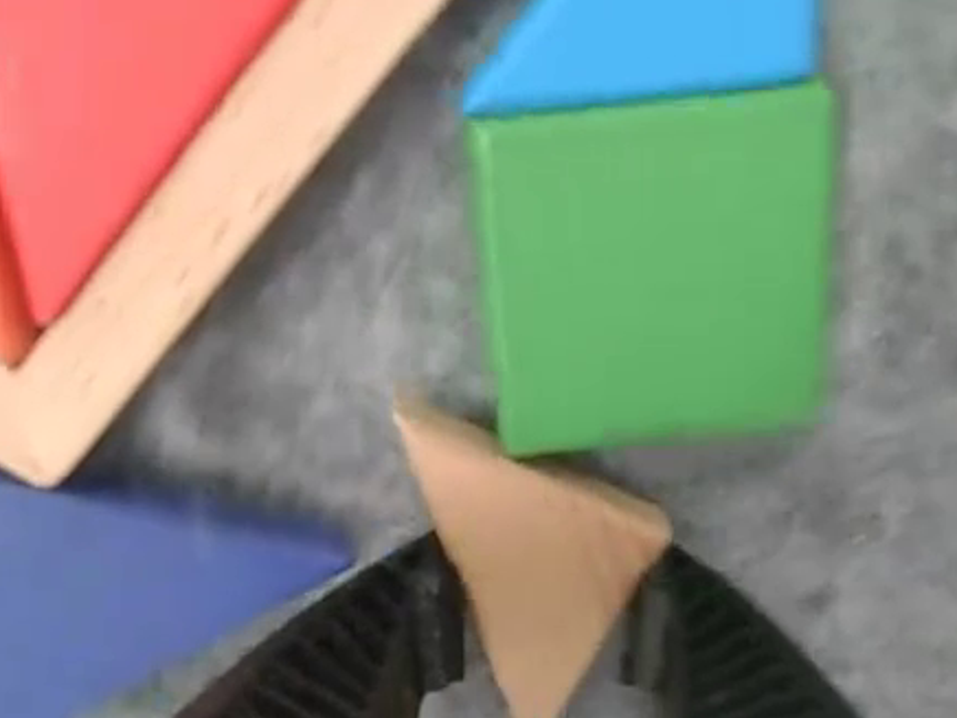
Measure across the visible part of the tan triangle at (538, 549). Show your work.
Physical span ≈ 2.6 cm
Endpoints: (462, 581), (651, 504)
Apparent span = sqrt((651 - 462)^2 + (581 - 504)^2) = 204 px
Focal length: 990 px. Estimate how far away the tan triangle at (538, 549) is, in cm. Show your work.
Depth = focal length * physical span / apparent span = 990 * 2.6 / 204 = 12.6 cm
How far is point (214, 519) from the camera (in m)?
0.12
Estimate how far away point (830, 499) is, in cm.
12.7
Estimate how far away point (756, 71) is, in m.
0.10
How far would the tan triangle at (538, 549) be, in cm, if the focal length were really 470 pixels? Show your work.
Depth = focal length * physical span / apparent span = 470 * 2.6 / 204 = 6.0 cm
